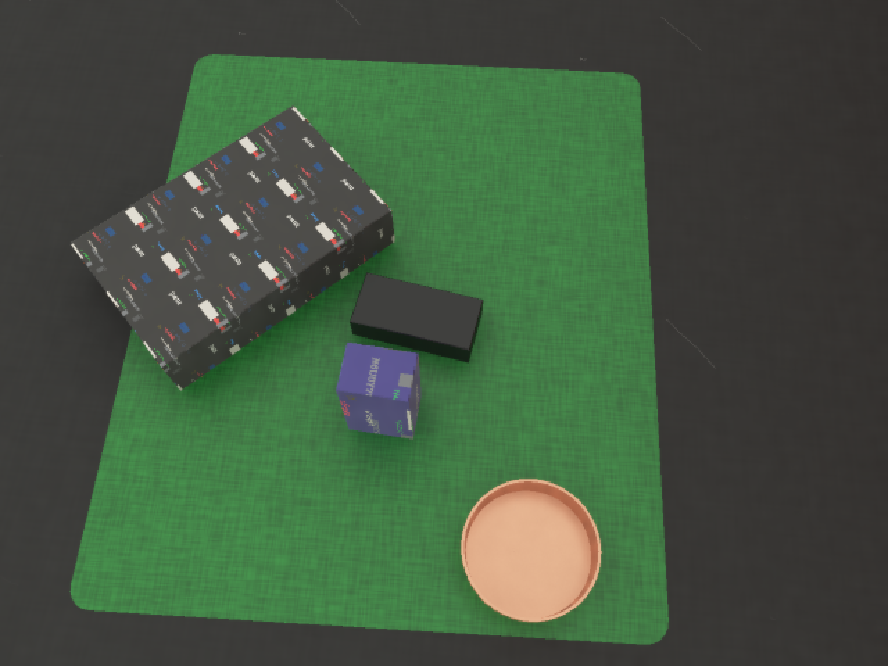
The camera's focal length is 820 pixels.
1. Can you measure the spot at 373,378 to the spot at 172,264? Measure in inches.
8 inches.
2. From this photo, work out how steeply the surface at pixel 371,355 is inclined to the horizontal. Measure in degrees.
0°.
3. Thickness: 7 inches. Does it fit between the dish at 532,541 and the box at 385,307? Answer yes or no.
No.
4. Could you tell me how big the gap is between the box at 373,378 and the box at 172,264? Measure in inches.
3 inches.
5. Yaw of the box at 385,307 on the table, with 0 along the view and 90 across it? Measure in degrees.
75°.
